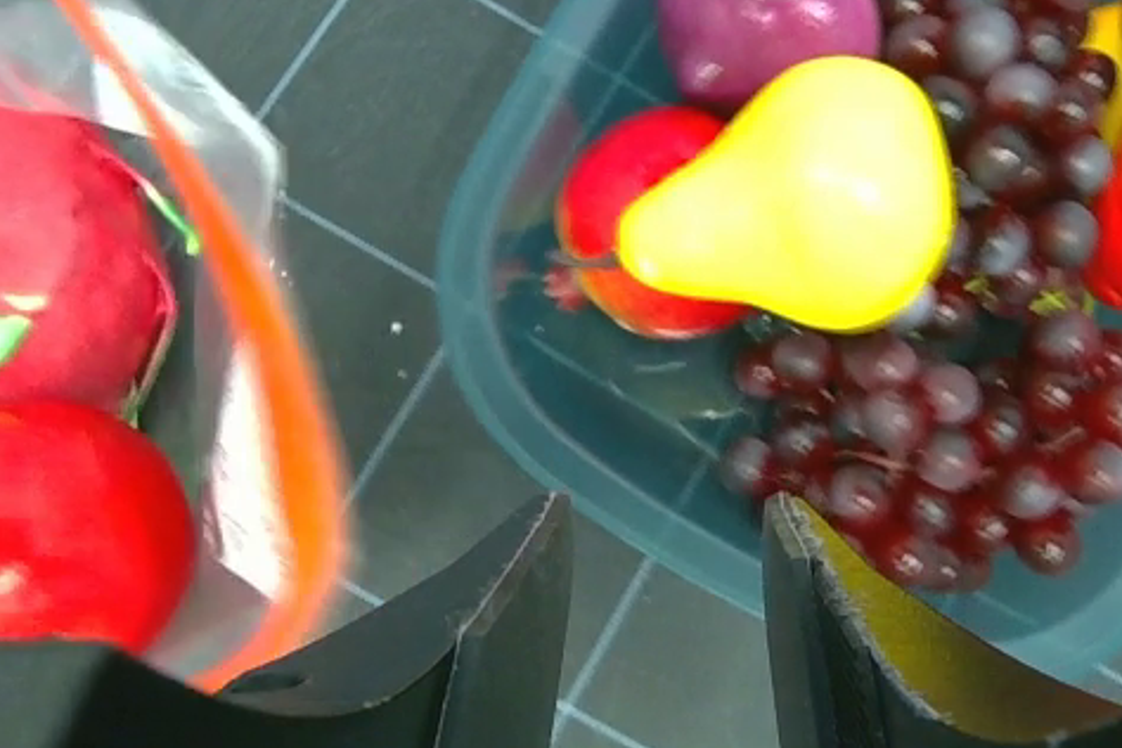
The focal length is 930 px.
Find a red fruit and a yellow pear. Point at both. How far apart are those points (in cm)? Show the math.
Red fruit: at (53, 512), depth ≈ 22.8 cm
Yellow pear: at (810, 216), depth ≈ 22.8 cm
Offset across the image ≈ 20.1 cm
Depth offset = 22.8 - 22.8 = 0.0 cm
Total distance = √(offset across the image² + depth offset²) = √(20.1² + 0.0²) = 20.1 cm
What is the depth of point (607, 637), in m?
0.336
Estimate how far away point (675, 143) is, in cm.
28.5
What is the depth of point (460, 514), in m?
0.334
